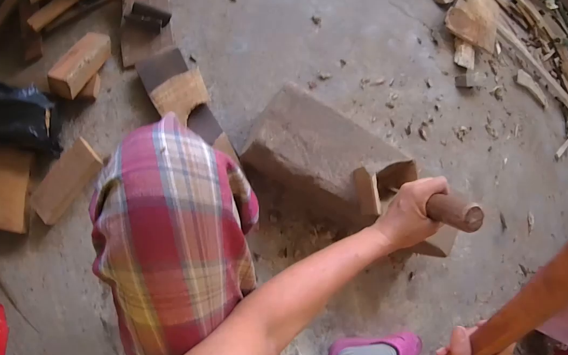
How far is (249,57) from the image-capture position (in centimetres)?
70.8

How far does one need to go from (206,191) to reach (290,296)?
16.6 centimetres

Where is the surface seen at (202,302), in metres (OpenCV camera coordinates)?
(-0.066, 0.093, 0.236)

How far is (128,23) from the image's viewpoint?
60.7cm

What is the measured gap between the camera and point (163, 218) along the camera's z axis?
198 millimetres

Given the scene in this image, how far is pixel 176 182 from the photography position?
20.2 cm

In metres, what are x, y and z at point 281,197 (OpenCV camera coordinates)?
(-0.006, 0.042, 0.697)

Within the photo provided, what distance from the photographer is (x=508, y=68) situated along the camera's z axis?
3.211 ft

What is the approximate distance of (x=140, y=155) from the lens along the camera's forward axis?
0.662 feet

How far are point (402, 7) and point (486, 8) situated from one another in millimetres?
378

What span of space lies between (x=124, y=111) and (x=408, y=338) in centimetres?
82.3

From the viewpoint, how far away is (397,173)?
55.0 cm

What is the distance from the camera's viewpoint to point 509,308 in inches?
8.84

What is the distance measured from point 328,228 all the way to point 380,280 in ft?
0.62

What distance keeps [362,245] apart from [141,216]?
0.903 ft

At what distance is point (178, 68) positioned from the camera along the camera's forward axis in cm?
62.4

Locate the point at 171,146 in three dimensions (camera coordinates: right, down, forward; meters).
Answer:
(-0.075, -0.020, 0.210)

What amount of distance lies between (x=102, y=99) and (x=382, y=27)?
721mm
